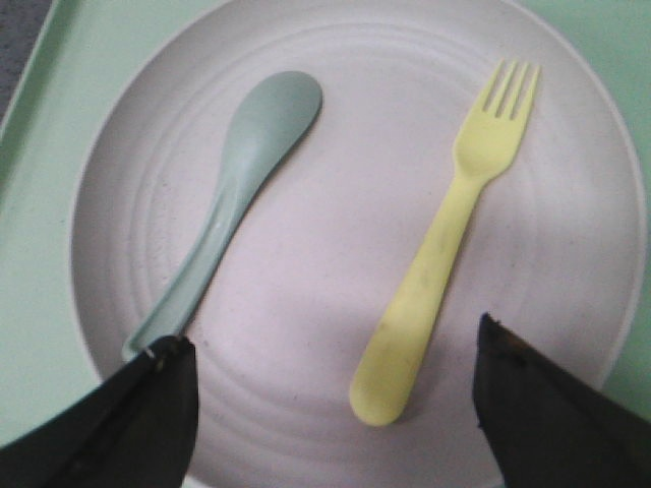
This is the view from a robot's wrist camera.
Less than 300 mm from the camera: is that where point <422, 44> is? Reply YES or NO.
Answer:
YES
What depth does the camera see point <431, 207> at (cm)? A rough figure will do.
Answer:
Approximately 22 cm.
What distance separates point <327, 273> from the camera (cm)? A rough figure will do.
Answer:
I'd estimate 22 cm.
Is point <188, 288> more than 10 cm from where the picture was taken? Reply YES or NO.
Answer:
YES
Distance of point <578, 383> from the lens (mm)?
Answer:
I'd estimate 86 mm.
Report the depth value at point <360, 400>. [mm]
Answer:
195 mm, roughly.
